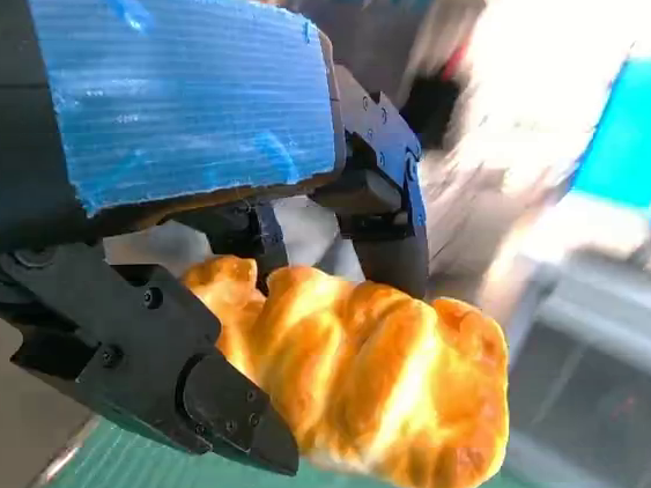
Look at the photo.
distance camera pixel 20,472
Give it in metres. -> 0.277 metres
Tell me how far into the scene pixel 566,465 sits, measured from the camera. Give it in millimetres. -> 1231 millimetres
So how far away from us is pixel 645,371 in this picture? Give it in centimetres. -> 107.5 centimetres
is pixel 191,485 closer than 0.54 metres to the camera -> yep
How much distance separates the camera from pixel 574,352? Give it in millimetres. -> 1173 millimetres
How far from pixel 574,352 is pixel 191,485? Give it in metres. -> 1.156 metres
